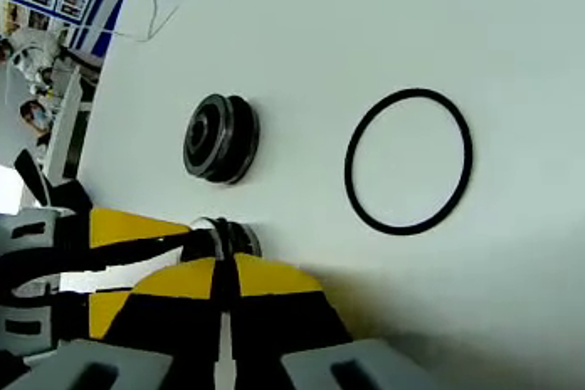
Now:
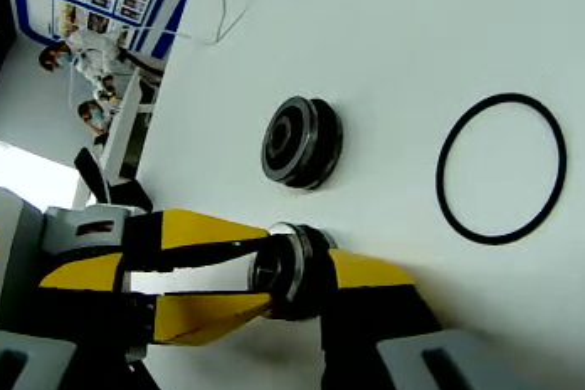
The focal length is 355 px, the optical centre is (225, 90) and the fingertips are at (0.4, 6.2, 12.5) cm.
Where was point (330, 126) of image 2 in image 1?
[246, 123]
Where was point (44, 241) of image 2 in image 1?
out of view
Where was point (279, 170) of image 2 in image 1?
[199, 166]
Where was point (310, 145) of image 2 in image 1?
[225, 141]
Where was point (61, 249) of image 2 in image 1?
out of view
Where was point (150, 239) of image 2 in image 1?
[79, 239]
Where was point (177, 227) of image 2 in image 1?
[104, 226]
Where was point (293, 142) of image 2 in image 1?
[209, 138]
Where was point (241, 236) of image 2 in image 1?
[164, 232]
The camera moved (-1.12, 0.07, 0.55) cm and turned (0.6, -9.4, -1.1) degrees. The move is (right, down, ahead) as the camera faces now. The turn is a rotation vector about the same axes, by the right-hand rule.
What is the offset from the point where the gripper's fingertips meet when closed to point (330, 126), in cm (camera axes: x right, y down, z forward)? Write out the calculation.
Same point in image 1: (246, 123)
Lens distortion: too large to triangulate
Depth by eye ≈ 15.0 cm
Right of the camera ≈ 4.6 cm
Down from the camera ≈ 1.6 cm
From the fingertips = (right, down, depth) - fingertips = (4.6, 1.6, 15.0) - (0.4, 6.2, 12.5) = (4.2, -4.6, 2.5) cm
Between the fingers? no
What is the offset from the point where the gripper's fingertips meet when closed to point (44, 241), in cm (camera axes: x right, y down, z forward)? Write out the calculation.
Same point in image 1: out of view, so can't triangulate
Depth by eye ≈ 16.1 cm
Right of the camera ≈ -9.7 cm
Down from the camera ≈ 8.1 cm
From the fingertips = (right, down, depth) - fingertips = (-9.7, 8.1, 16.1) - (0.4, 6.2, 12.5) = (-10.1, 1.9, 3.6) cm
Between the fingers? no
